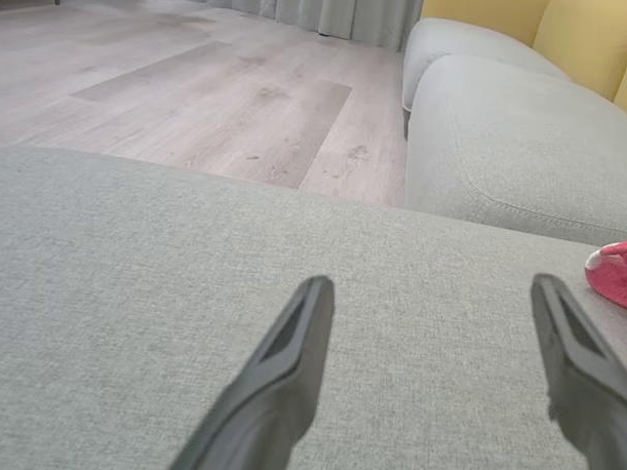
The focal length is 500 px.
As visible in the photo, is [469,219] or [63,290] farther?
[469,219]

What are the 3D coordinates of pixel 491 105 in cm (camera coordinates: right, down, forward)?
(32.1, -24.0, 87.8)

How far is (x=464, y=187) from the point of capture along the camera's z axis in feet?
2.016

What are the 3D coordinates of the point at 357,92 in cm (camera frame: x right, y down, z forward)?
(19.6, -61.8, 221.2)

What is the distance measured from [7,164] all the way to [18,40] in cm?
192.5

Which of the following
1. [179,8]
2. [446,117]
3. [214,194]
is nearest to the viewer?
[214,194]

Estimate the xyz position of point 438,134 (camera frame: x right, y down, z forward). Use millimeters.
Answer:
(213, -173, 842)

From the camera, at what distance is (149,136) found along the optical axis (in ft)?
4.692

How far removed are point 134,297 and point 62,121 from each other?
1.324m

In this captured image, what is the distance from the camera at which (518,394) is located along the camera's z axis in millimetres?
220

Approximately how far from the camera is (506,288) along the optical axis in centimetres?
30.3

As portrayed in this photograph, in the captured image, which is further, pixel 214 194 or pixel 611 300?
pixel 214 194

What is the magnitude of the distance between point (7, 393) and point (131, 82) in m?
1.754

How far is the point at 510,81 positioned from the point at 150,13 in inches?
91.57

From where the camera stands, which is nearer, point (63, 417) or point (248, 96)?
point (63, 417)

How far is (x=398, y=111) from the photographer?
2055mm

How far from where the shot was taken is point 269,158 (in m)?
1.419

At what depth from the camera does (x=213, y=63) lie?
222.7 centimetres

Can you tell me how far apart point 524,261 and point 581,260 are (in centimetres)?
5.9

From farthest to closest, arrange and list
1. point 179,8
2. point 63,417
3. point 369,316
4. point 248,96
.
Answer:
1. point 179,8
2. point 248,96
3. point 369,316
4. point 63,417

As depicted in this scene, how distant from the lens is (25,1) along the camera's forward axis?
8.632 feet

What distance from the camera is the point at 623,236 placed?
1.785ft

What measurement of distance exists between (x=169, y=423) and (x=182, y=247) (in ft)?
0.415
